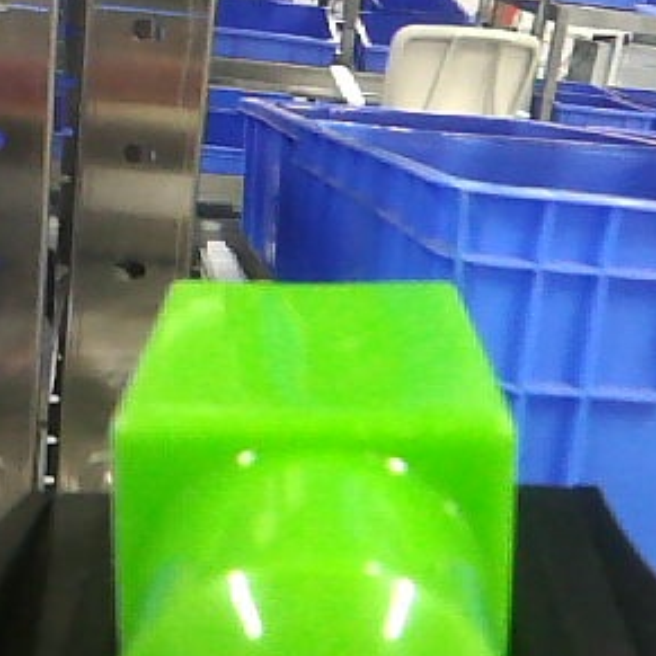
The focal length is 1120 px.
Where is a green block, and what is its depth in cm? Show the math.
Pixel: (314, 431)
Edge pixels: (118, 560), (510, 560)
Apparent size = 510 − 118 = 392 px
Physical size ≈ 3.2 cm
Distance = focal length × physical size / apparent size = 1120 × 3.2 / 392 = 9.1 cm
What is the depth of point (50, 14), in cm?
39.6
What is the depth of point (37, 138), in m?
0.407
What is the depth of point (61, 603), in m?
0.104
